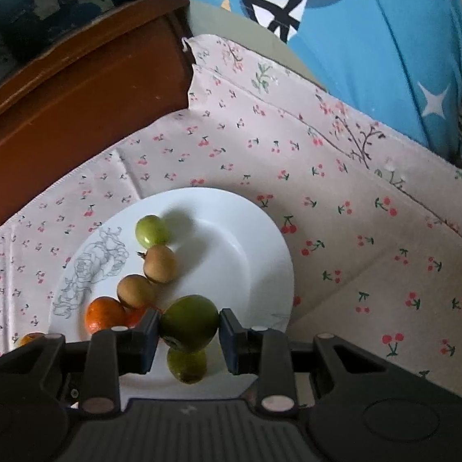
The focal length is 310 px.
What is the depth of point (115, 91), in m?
0.352
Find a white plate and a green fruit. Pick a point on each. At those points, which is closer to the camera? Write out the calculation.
White plate: pixel (233, 254), depth ≈ 23.1 cm
Green fruit: pixel (188, 326), depth ≈ 13.3 cm
Depths: 13.3 < 23.1
Answer: green fruit
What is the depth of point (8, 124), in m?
0.321
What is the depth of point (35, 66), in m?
0.278
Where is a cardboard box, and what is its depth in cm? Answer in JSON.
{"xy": [35, 6], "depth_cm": 38.0}
